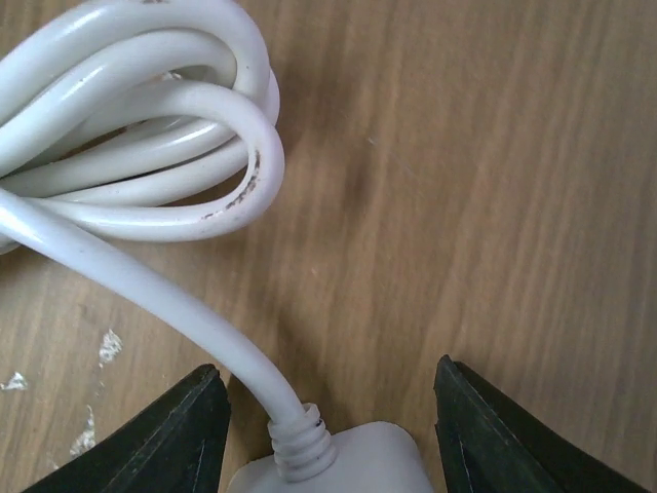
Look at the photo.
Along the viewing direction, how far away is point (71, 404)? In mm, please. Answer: 102
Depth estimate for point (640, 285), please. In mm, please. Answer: 99
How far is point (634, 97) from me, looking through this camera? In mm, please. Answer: 100
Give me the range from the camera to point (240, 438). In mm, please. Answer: 101
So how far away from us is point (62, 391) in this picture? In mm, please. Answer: 102
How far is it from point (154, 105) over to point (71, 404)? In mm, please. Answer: 78
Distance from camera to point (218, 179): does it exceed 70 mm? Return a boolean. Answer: true
